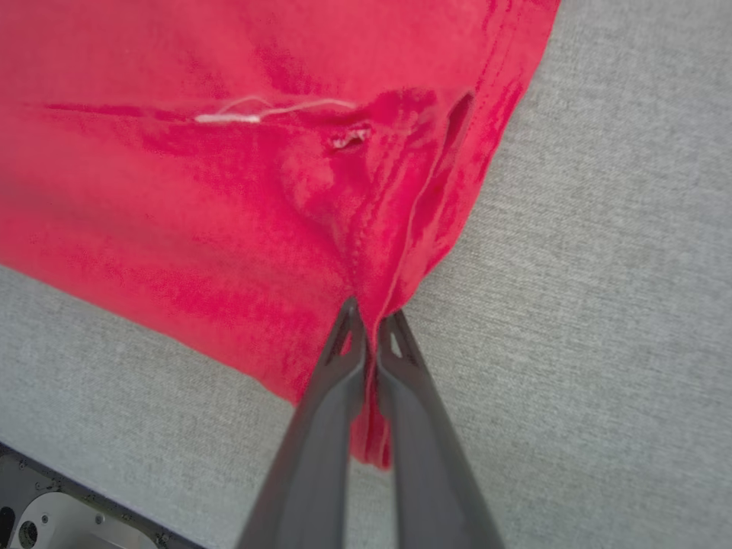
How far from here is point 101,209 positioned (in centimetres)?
14.1

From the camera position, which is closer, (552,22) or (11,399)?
(552,22)

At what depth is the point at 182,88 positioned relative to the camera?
14.5 centimetres

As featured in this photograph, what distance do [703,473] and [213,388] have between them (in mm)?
178

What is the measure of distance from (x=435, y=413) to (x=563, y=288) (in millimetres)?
88

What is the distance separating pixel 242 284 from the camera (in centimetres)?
13.7

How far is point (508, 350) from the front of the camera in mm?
133

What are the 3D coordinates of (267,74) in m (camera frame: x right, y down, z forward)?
(-0.038, -0.077, 0.142)

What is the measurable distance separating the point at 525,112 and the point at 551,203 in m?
0.036

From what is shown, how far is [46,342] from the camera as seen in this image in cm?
16.0

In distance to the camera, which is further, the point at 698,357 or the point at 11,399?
the point at 11,399

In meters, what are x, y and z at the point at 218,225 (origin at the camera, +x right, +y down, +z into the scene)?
(-0.053, -0.018, 0.133)

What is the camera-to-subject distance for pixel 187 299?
0.459ft

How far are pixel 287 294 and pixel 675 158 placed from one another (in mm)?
146

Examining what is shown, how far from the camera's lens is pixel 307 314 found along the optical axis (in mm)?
132

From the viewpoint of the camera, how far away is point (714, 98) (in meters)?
0.133

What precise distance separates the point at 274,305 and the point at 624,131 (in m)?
0.141

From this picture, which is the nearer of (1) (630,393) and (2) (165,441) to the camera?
(1) (630,393)

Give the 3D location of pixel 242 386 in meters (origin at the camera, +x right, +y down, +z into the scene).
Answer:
(-0.048, 0.044, 0.145)

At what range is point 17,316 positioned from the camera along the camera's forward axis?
0.162 metres

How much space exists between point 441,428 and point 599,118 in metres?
0.131
